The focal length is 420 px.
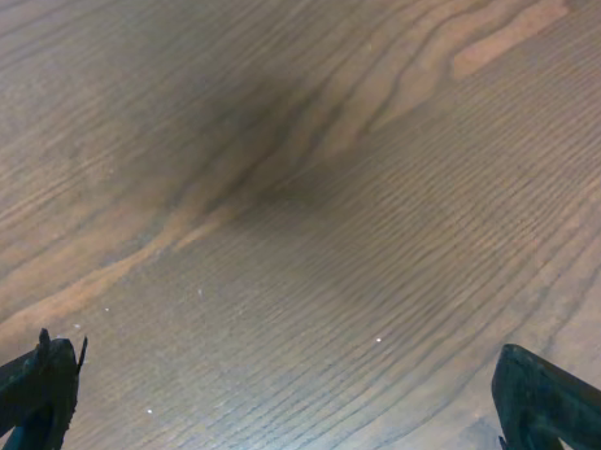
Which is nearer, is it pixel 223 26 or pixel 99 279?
pixel 99 279

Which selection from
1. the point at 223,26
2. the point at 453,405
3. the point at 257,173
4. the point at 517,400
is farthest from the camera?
the point at 223,26

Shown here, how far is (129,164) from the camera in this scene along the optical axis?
28.4cm

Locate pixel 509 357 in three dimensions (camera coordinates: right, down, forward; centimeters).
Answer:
(4.5, 2.9, 9.2)

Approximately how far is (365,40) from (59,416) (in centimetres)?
29.3

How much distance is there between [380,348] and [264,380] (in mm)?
73

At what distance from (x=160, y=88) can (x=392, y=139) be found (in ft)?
0.549

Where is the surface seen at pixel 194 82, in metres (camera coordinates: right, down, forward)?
(-0.076, -0.102, 0.297)

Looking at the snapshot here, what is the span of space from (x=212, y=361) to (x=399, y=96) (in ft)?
0.700

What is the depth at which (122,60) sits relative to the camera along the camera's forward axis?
11.90 inches

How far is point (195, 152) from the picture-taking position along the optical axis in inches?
11.22

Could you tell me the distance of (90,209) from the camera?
27.7 centimetres

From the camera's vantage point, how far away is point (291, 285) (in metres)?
0.264

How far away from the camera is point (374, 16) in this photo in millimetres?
307

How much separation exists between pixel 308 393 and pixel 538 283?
0.510 ft

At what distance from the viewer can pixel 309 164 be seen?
0.925 feet

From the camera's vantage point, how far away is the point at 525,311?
25.9 cm

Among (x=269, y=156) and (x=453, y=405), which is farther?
(x=269, y=156)

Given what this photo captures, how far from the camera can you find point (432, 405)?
248mm

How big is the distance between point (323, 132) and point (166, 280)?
14.2 centimetres

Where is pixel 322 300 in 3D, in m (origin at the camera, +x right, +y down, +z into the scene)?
(0.013, 0.046, 0.262)

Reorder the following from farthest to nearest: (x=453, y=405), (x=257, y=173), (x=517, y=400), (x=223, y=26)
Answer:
(x=223, y=26), (x=257, y=173), (x=453, y=405), (x=517, y=400)
